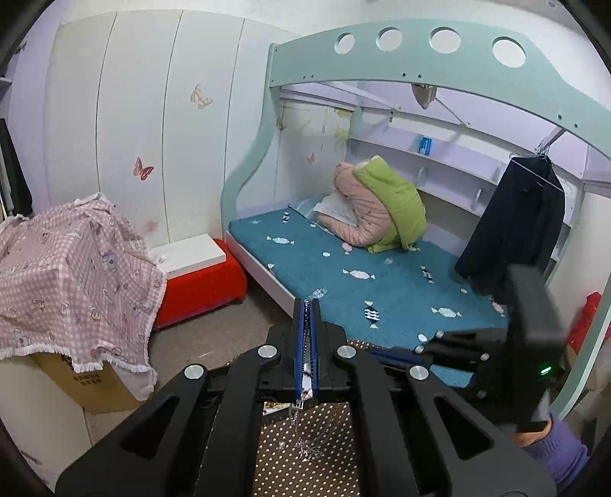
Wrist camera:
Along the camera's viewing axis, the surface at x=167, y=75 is 0.83 metres out.
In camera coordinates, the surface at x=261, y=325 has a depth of 1.36 metres.
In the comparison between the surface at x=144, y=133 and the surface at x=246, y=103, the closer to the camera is the surface at x=144, y=133.
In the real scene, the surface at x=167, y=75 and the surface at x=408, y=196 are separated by 1.58 metres, point to point.
